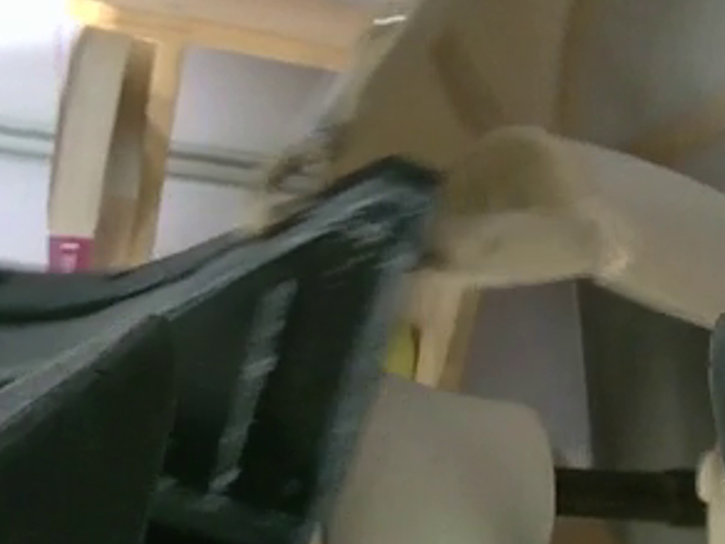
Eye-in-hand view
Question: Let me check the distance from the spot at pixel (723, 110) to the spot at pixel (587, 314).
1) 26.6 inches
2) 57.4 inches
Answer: 1

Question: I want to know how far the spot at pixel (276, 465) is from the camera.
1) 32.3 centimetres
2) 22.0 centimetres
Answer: 2

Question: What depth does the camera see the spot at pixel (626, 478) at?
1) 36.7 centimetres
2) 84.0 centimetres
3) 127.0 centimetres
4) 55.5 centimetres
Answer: 4

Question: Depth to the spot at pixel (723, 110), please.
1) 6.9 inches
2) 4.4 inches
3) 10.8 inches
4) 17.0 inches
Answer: 3

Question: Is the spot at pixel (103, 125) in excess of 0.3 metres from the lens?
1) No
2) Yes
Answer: 2

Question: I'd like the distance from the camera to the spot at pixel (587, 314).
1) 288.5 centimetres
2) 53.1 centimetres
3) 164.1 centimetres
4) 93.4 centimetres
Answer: 4

